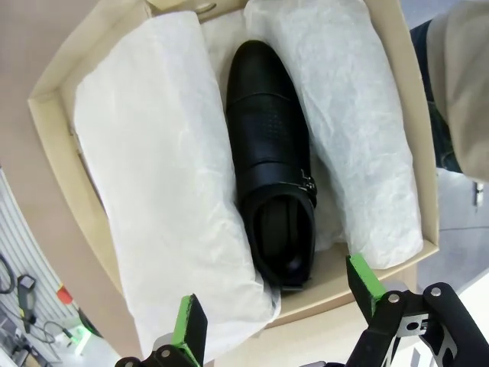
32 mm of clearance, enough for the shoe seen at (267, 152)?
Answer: No.
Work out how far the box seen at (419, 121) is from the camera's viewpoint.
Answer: 23.7 cm.
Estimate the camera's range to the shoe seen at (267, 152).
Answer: 24.6 cm.
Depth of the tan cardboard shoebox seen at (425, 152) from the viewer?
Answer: 24.3 cm.
